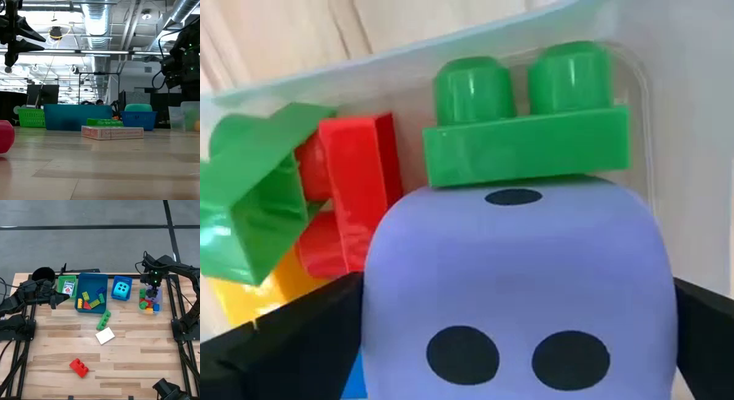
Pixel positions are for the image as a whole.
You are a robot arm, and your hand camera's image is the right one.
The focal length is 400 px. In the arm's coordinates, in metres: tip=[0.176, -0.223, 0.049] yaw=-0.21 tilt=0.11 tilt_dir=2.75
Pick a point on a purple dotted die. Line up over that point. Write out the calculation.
Purple dotted die: pixel (519, 307)
Going straight down, the gripper lands at: (515, 290)
Error right in the picture ≈ 0.000 m
Error up in the picture ≈ 0.007 m (measured in the arm's xy plane; from this camera angle, the point appears below the landing spot)
Picture right, in the arm's axes = (cos(yaw), sin(yaw)) = (cos(-0.21), sin(-0.21)) = (0.978, -0.208)
Picture up, in the arm's axes = (-sin(yaw), cos(yaw)) = (0.208, 0.978)
Move = error right × picture right + error up × picture up = 0.000 × (0.978, -0.208) + 0.007 × (0.208, 0.978) = (0.001, 0.007) m
New position = tip + move = (0.176, -0.223) + (0.001, 0.007) = (0.177, -0.216) m
Distance to move = √(0.001² + 0.007²) = 0.007 m
Lined up to begin with (within 0.02 m)? 0.007 < 0.02, so yes
